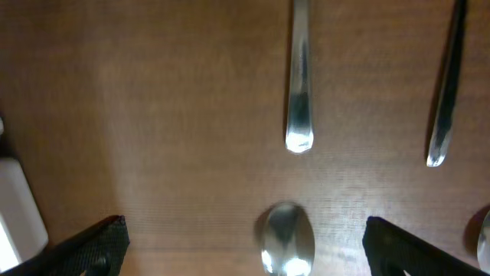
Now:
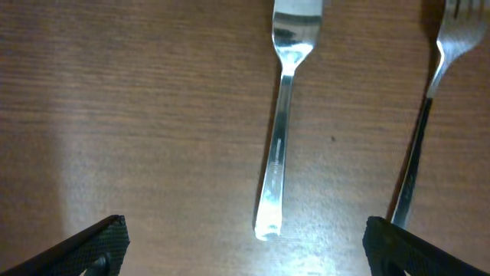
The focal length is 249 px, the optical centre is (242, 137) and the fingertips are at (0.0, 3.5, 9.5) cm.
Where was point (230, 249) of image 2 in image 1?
[263, 168]
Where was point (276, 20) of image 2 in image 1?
out of view
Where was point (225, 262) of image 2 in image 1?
[260, 183]
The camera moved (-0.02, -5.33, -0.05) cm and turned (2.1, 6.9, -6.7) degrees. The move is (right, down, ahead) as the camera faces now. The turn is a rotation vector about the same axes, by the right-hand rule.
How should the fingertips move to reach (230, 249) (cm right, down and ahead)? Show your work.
Same point in image 1: (263, 168)
Lens distortion: small
Without the rotation = (263, 168) rotated by (-2.1, -6.9, 6.7) degrees = (229, 178)
Disparity in y = 178 - 249 = -71 px
Pixels from centre = 178 - 137 = 41 px
Depth = (focal length * move down - pixels from centre * move ahead) / disparity = (249 * (-5.33) - 41 * (-0.05)) / (-71) = (-1327.17 - (-2.05)) / (-71) = -1325.12 / (-71) = 18.7 cm
Right of the camera = (x - centre x) * depth / focal length = (230 - 242) * 18.7 / 249 = -0.9 cm
Down from the camera = (y - centre y) * depth / focal length = (249 - 137) * 18.7 / 249 = 8.4 cm
From the fingertips = (right, down, depth) - fingertips = (-0.9, 8.4, 18.7) - (0.0, 3.5, 9.5) = (-0.9, 4.9, 9.2) cm
Would the fingertips close on that exact spot? no
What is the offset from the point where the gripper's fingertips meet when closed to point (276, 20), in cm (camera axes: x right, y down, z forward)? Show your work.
Same point in image 1: out of view, so can't triangulate
Depth by eye ~ 13.9 cm
Right of the camera = (x - centre x) * depth / focal length = (276 - 242) * 13.9 / 249 = 1.9 cm
Down from the camera = (y - centre y) * depth / focal length = (20 - 137) * 13.9 / 249 = -6.5 cm
From the fingertips = (right, down, depth) - fingertips = (1.9, -6.5, 13.9) - (0.0, 3.5, 9.5) = (1.9, -10.0, 4.4) cm
Would the fingertips close on that exact spot? no
